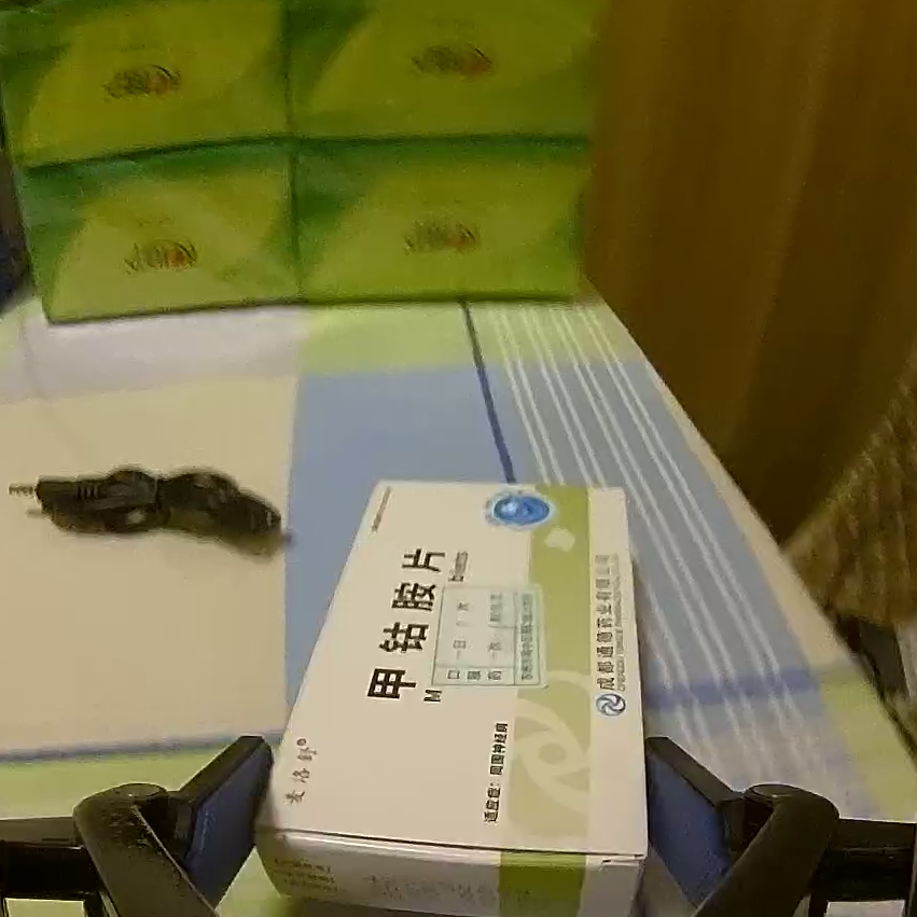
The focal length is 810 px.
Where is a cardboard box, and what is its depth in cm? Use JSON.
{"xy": [458, 759], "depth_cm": 13.0}
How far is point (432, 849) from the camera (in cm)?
11.7
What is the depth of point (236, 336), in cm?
34.4
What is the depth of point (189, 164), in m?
0.31
